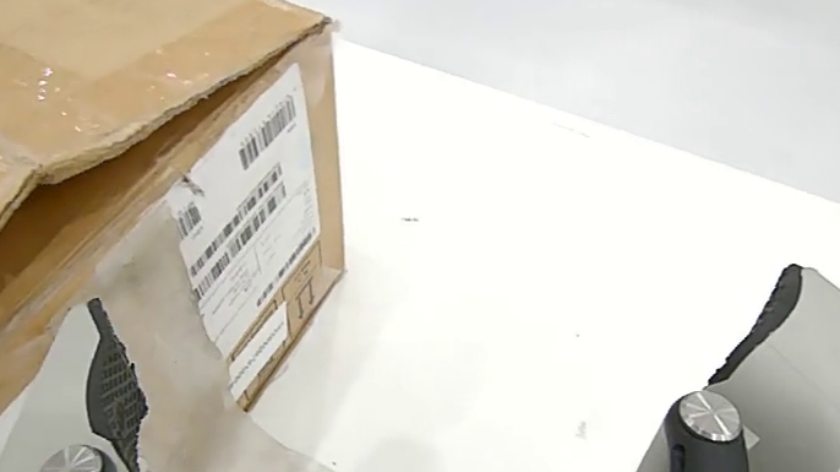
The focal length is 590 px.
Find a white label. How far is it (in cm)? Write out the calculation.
Pixel: (263, 346)
Edge pixels: (230, 384), (287, 319)
Span in pixels = √((287 − 230)² + (384 − 319)²) = 86 px
Actual span ≈ 3.8 cm
Distance from the camera = focal length × actual span / span in pixels = 590 × 3.8 / 86 = 26.1 cm
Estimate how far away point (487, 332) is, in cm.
32.3
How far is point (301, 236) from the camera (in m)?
0.259
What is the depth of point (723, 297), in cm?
34.7
